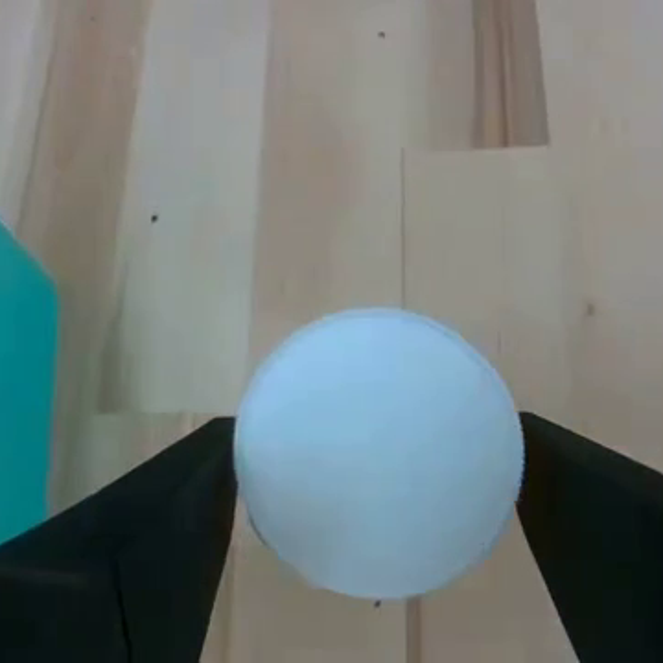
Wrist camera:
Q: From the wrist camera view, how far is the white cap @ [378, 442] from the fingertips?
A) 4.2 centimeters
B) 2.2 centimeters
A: B)
